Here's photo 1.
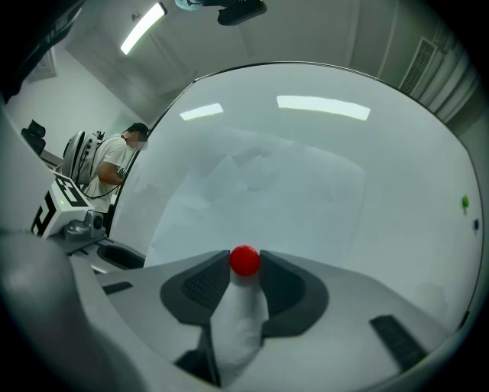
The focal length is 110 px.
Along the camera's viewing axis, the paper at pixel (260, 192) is 0.120 m out.
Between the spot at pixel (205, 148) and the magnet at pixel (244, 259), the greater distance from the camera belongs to the spot at pixel (205, 148).
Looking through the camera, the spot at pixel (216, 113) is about 0.191 m away.
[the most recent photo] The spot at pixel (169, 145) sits 0.205 m from the camera.
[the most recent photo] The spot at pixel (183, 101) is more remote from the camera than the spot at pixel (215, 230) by 0.153 m.
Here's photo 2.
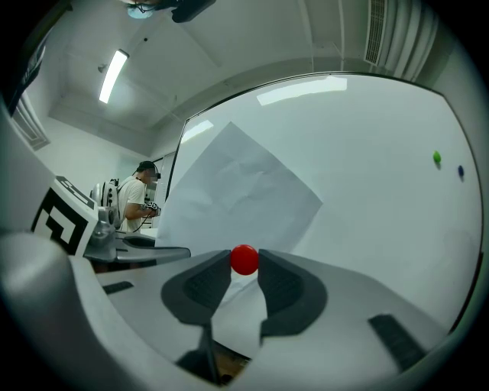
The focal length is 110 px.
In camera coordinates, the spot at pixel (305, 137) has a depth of 0.213 m.
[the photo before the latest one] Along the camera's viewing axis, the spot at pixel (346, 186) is 0.096 m out.
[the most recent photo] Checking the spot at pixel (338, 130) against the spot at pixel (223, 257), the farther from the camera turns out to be the spot at pixel (338, 130).
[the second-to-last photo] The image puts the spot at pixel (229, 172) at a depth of 0.138 m.
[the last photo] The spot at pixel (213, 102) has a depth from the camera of 1.843 m.
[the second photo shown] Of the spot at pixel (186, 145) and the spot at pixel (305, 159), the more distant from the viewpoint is the spot at pixel (186, 145).
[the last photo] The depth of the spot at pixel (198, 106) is 2.048 m.
